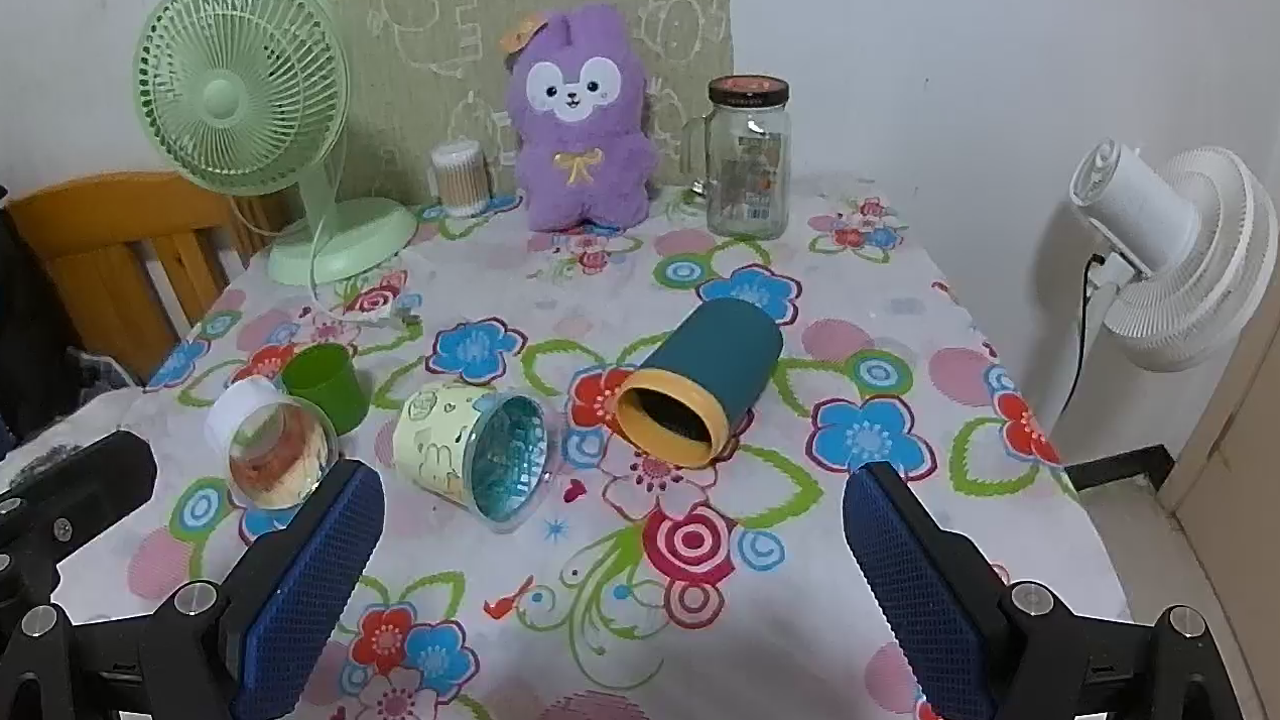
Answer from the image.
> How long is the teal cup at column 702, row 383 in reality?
Roughly 11.5 cm
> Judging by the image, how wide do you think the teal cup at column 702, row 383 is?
Roughly 6.6 cm
